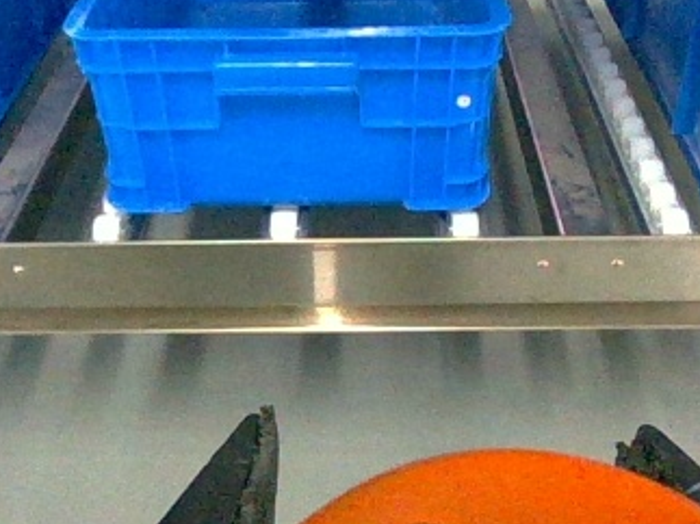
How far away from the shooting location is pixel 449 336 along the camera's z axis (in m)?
1.05

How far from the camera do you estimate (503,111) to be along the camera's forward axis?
890 mm

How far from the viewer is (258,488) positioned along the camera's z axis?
82 millimetres

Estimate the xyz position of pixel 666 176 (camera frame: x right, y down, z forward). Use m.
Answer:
(0.282, -0.077, 0.773)

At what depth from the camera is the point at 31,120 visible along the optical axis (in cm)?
80.3

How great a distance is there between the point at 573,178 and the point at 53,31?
623 mm

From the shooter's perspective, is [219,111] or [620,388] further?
[620,388]

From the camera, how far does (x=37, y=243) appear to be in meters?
0.67

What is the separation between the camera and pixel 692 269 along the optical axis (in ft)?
2.20

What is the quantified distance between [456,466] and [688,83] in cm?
74.9

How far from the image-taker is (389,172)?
2.282 feet

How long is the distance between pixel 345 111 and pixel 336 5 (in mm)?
413

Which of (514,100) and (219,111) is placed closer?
(219,111)

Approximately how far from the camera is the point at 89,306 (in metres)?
0.70

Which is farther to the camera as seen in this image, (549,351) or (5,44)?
(549,351)

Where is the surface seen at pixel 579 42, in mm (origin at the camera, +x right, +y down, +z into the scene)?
(261, -251, 979)

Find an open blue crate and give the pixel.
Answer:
(293, 20)

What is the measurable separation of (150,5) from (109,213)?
0.735ft
